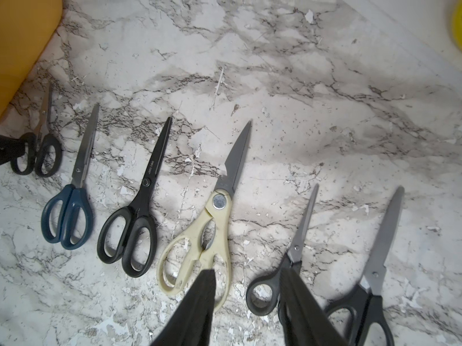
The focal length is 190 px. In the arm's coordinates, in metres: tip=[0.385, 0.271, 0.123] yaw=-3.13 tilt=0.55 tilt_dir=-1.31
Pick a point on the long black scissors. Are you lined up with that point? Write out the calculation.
Long black scissors: at (363, 302)
Spot straight below the gripper: (259, 230)
Offset right in the image: about 0.098 m
Offset up in the image: about -0.056 m
Image right, in the arm's axes = (cos(yaw), sin(yaw)) = (cos(-3.13), sin(-3.13)) = (-1.000, -0.012)
Image up, in the arm's axes = (-sin(yaw), cos(yaw)) = (0.012, -1.000)
Move = offset right * image right + offset up * image up = 0.098 * (-1.000, -0.012) + (-0.056) * (0.012, -1.000) = (-0.099, 0.055) m
New position = tip + move = (0.385, 0.271) + (-0.099, 0.055) = (0.286, 0.326) m
Length of the move = sqrt((-0.099)^2 + 0.055^2) = 0.113 m
Lined up (within 0.02 m)? 0.113 >= 0.02, so no
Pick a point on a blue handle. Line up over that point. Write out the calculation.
Blue handle: at (78, 202)
Spot straight below the gripper: (259, 230)
Offset right in the image: about -0.219 m
Offset up in the image: about 0.025 m
Image right, in the arm's axes = (cos(yaw), sin(yaw)) = (cos(-3.13), sin(-3.13)) = (-1.000, -0.012)
Image up, in the arm's axes = (-sin(yaw), cos(yaw)) = (0.012, -1.000)
Move = offset right * image right + offset up * image up = -0.219 * (-1.000, -0.012) + 0.025 * (0.012, -1.000) = (0.219, -0.022) m
New position = tip + move = (0.385, 0.271) + (0.219, -0.022) = (0.604, 0.249) m
Length of the move = sqrt(0.219^2 + (-0.022)^2) = 0.220 m
Lined up to begin with (within 0.02 m)? 0.220 >= 0.02, so no
